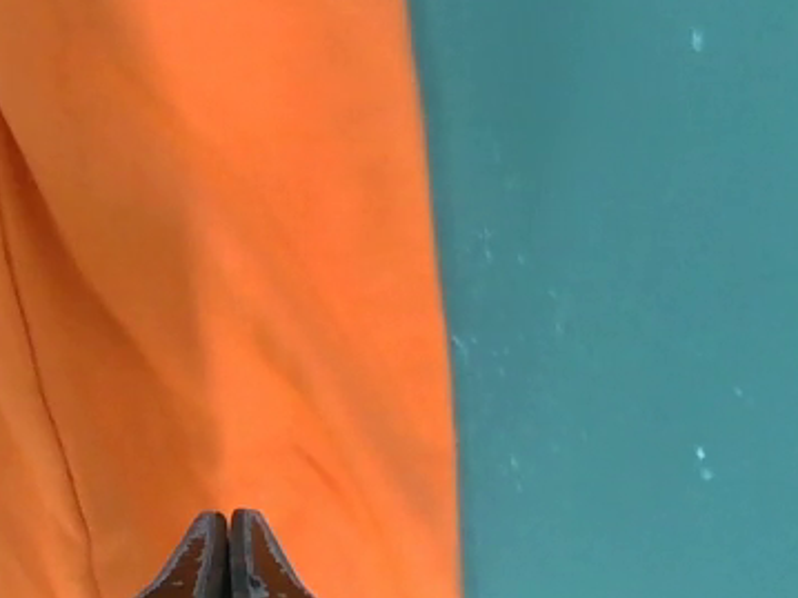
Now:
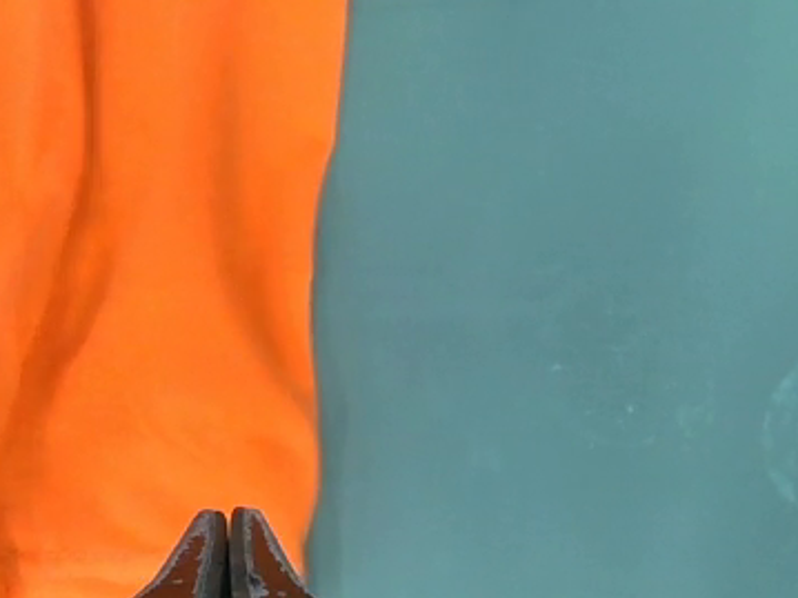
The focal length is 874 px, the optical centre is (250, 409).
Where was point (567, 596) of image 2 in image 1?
out of view
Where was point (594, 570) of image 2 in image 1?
out of view
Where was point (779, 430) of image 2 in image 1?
out of view
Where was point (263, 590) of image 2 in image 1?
on the gripper
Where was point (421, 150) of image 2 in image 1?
out of view
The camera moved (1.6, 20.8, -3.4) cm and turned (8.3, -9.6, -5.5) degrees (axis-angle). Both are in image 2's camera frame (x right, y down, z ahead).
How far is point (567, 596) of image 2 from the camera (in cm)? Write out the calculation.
Match in image 1: out of view, so can't triangulate
Depth ≈ 23.8 cm
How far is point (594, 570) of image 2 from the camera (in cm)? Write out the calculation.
Match in image 1: out of view, so can't triangulate
Depth ≈ 23.6 cm
